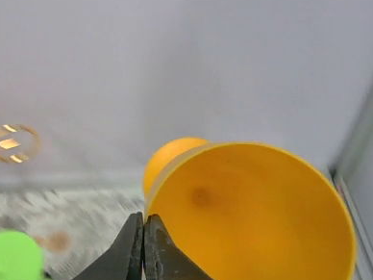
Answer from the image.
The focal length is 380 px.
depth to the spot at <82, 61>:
53.6cm
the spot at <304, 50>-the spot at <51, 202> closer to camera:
the spot at <304, 50>
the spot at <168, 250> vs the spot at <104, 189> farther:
the spot at <104, 189>
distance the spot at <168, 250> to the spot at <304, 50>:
51.0cm
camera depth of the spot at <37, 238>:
62.3cm
